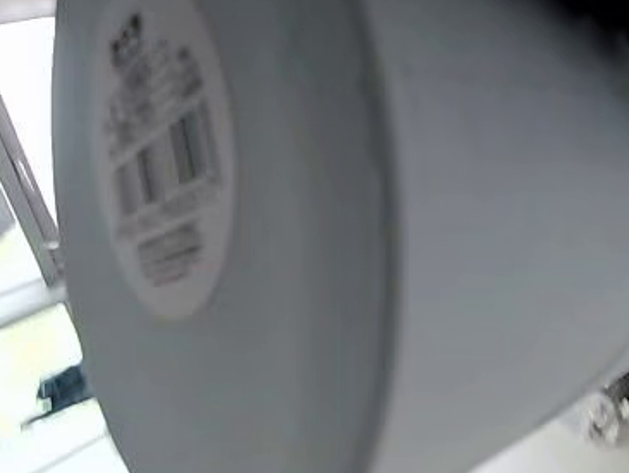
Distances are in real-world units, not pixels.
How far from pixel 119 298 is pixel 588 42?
66 millimetres

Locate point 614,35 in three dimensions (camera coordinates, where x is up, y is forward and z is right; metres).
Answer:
(0.024, 0.058, 0.035)

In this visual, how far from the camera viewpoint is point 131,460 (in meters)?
0.077

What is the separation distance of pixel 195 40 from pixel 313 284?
0.027 m

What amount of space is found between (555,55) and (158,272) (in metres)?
0.050

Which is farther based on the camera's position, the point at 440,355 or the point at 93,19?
the point at 93,19

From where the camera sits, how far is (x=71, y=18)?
2.99 inches

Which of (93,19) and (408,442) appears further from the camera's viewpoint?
(93,19)

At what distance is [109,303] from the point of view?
0.258ft

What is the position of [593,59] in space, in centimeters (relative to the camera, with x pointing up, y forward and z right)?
(2.0, 5.5, 3.1)

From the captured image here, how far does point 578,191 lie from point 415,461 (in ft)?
0.102

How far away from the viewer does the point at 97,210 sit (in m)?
0.078

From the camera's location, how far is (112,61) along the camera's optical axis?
6.8 cm

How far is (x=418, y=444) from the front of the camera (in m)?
0.049

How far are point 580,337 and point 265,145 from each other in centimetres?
4.1

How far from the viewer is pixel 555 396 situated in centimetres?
6.2

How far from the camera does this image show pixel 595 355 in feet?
0.205

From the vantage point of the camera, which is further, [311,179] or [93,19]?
[93,19]

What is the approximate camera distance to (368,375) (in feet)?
0.143

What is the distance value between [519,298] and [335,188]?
0.071 ft

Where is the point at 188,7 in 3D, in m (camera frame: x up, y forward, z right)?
(0.023, 0.055, -0.012)
